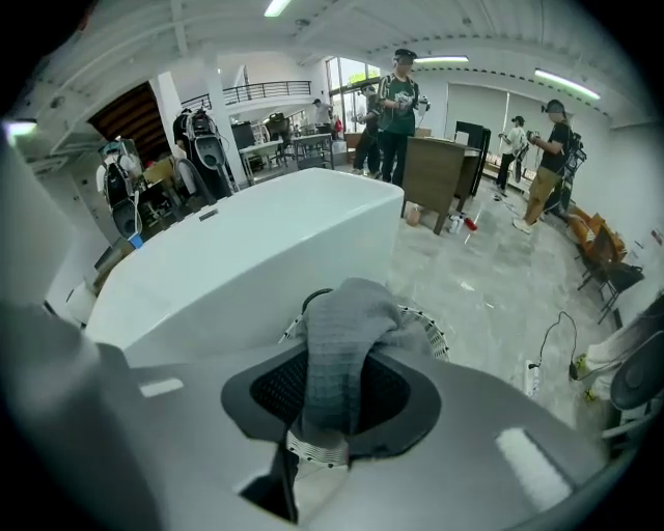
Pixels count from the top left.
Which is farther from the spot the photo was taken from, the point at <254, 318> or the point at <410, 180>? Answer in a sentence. The point at <410, 180> is more distant.
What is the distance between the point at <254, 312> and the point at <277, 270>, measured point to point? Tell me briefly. approx 133 mm
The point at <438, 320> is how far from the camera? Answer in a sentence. I'd say 747 mm.
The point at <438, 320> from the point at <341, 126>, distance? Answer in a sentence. I get 8035 mm.
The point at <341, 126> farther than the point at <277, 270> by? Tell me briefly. 5300 mm more distance.
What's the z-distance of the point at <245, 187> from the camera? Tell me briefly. Around 2301 mm.
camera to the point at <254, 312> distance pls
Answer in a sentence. It's about 364 mm away.
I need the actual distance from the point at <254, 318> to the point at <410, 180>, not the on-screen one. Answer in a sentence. That's roughly 1423 mm.
